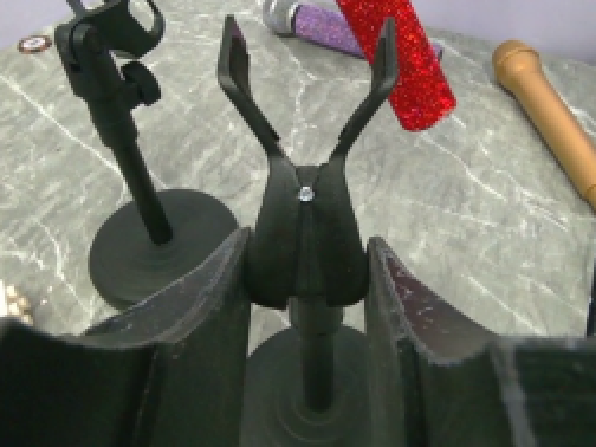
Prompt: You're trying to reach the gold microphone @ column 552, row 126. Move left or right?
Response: right

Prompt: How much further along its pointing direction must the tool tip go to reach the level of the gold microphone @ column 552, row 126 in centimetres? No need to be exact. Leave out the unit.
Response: 25

